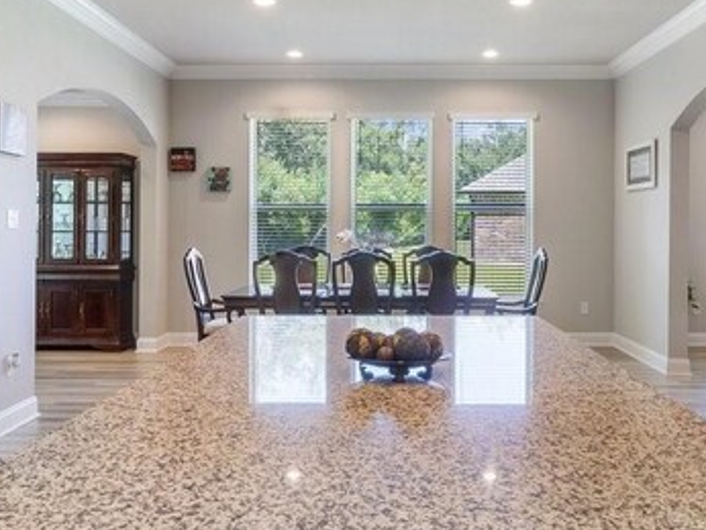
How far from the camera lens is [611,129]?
24.5ft

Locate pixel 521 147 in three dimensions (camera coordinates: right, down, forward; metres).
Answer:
(1.73, -1.20, 7.58)

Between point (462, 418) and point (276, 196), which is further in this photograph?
point (276, 196)

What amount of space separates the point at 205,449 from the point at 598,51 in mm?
6616

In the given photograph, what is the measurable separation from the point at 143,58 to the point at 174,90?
0.82 meters

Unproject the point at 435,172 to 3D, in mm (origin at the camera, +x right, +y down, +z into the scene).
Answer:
(849, -950, 7607)

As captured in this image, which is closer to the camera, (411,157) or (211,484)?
(211,484)

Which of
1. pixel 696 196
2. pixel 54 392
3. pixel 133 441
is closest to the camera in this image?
pixel 133 441

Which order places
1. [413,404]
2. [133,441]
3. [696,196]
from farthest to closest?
[696,196] → [413,404] → [133,441]

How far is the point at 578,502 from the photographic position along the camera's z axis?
0.92 metres

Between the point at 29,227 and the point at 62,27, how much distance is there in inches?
57.1

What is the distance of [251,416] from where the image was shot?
1.38m

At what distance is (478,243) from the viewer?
301 inches

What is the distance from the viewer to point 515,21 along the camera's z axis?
19.1 feet

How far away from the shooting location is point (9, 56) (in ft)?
15.3

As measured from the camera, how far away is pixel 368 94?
25.0ft

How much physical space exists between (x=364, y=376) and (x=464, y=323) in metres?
1.01

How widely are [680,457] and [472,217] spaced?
6.61m

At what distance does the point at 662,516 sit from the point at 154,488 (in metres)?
0.63

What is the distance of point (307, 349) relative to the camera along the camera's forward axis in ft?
6.99

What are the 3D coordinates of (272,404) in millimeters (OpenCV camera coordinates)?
(-152, 267, 1475)

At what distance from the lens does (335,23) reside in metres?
6.02
